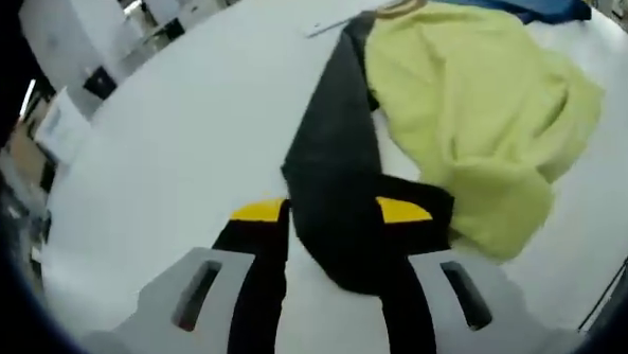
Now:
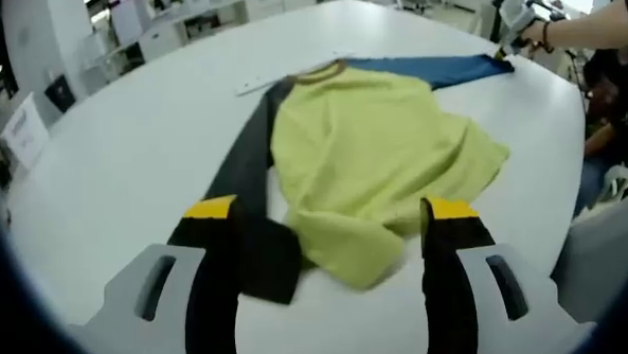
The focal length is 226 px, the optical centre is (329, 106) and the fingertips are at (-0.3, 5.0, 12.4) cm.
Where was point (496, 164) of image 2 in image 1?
[596, 104]
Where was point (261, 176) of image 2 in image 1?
[367, 121]
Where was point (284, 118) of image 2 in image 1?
[375, 53]
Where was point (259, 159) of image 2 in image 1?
[359, 101]
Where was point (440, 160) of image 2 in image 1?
[561, 94]
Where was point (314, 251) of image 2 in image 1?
[462, 214]
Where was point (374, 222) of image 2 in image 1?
[526, 165]
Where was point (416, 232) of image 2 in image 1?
[557, 175]
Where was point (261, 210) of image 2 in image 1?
[374, 166]
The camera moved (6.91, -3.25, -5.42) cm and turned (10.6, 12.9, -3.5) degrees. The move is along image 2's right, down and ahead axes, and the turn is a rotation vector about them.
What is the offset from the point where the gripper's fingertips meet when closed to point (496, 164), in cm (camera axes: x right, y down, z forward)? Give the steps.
Match in image 1: (596, 104)
Lens distortion: too large to triangulate
Estimated depth: about 23.6 cm
Right of the camera: about 22.6 cm
Down from the camera: about 7.9 cm
From the fingertips = (right, down, depth) - fingertips = (22.6, 7.9, 23.6) - (-0.3, 5.0, 12.4) = (22.9, 2.9, 11.2) cm
Would closing now pinch that exact spot? no
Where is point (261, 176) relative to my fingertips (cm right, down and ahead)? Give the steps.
Match in image 1: (367, 121)
Lens distortion: too large to triangulate
Estimated depth: about 25.7 cm
Right of the camera: about -8.3 cm
Down from the camera: about 8.5 cm
From the fingertips = (right, down, depth) - fingertips = (-8.3, 8.5, 25.7) - (-0.3, 5.0, 12.4) = (-8.0, 3.5, 13.3) cm
Would closing now pinch that exact spot? no
